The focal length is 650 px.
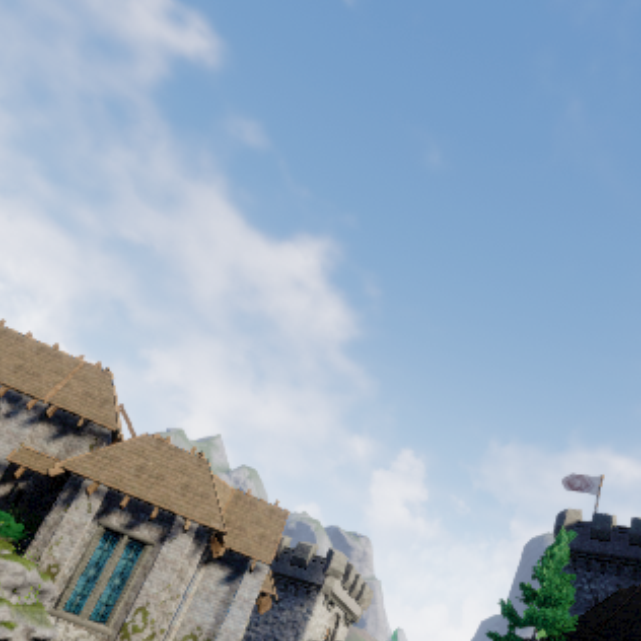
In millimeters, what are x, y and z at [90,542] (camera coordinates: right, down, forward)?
(-8965, 8947, 25794)

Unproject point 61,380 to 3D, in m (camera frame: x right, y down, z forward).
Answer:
(-11.90, 3.21, 32.41)

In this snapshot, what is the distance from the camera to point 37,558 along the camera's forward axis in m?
25.2

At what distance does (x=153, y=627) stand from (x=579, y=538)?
29.3 meters

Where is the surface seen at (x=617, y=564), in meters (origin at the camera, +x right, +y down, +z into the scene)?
(19.56, 16.06, 38.41)

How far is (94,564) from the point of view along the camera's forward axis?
1009 inches

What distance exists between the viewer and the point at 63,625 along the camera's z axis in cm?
2409

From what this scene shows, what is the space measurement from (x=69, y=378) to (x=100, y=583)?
1093 cm

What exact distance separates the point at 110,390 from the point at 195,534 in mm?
9518

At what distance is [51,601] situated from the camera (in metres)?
24.2

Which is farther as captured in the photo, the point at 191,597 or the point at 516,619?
the point at 191,597

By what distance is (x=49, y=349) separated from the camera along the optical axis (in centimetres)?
3399

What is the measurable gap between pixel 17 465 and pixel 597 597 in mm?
34097

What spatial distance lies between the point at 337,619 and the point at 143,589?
1246 inches

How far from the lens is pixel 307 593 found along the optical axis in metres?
48.0

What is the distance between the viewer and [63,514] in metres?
26.2

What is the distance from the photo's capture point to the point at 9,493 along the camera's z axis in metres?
29.0

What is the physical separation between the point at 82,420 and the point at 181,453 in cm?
472

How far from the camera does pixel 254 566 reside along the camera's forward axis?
2920cm
